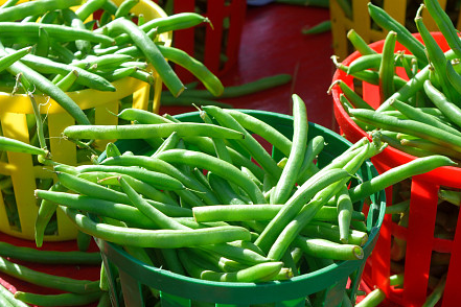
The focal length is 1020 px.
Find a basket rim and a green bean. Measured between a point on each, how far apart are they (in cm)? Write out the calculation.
Basket rim: at (271, 284), depth ≈ 64.3 cm
Green bean: at (156, 234), depth ≈ 66.5 cm
Offset across the image ≈ 8.0 cm
Depth offset = 66.5 - 64.3 = 2.2 cm
Straight-line distance = √(offset across the image² + depth offset²) = √(8.0² + 2.2²) = 8.3 cm
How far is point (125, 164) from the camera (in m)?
0.733
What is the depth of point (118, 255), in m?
0.672
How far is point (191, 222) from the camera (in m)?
0.696
